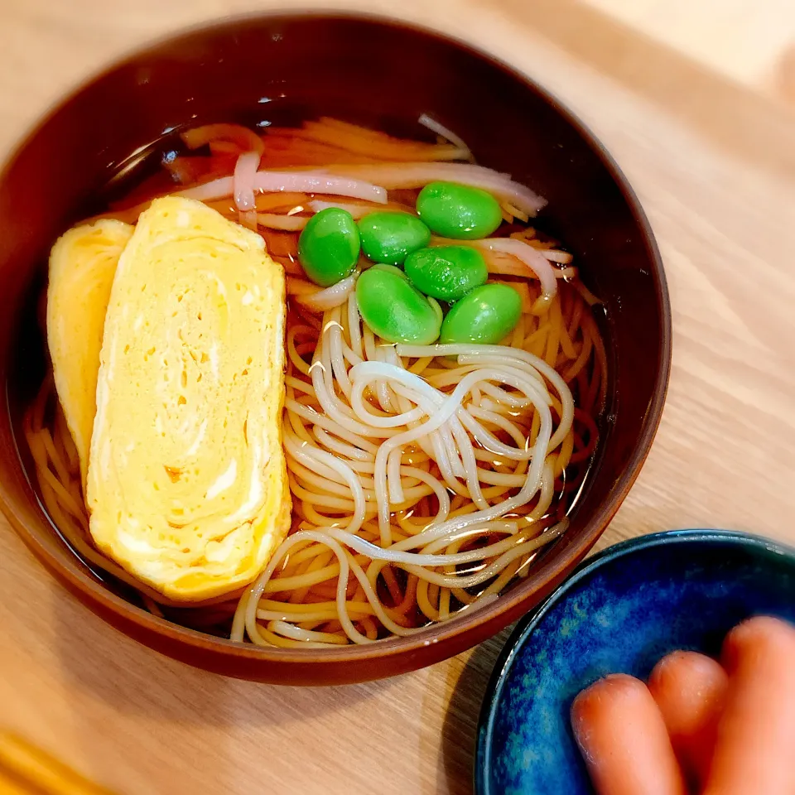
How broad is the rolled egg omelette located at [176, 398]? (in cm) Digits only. 3.7
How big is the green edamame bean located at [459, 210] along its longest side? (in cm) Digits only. 1.6
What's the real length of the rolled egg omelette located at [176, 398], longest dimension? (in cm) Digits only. 6.8
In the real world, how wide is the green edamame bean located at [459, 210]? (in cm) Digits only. 1.0
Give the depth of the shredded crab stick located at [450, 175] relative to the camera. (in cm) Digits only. 22.1
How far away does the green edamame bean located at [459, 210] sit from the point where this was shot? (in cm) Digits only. 21.2
